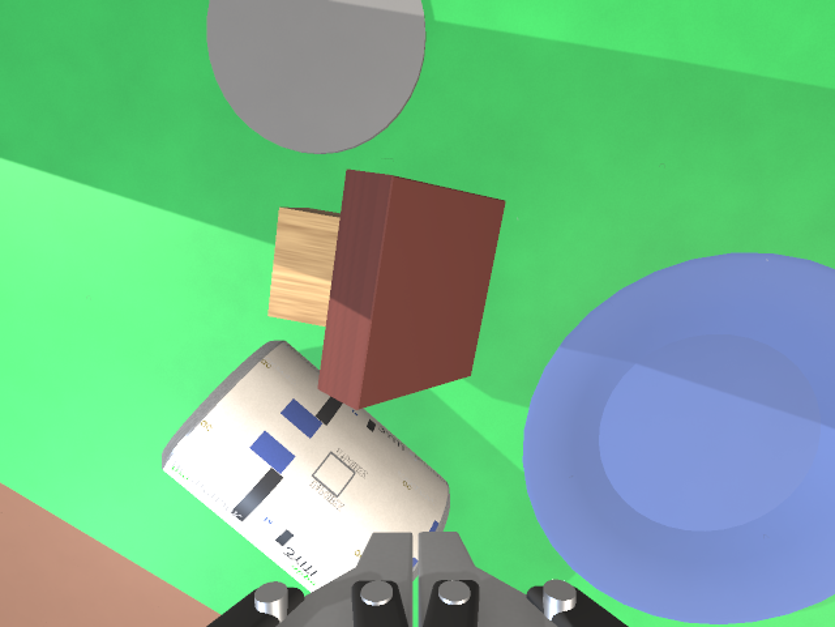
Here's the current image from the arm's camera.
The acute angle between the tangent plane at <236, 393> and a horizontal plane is 40°.
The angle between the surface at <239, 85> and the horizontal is 0°.
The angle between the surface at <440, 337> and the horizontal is 56°.
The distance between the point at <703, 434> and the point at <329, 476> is 7 inches.
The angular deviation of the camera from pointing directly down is 13°.
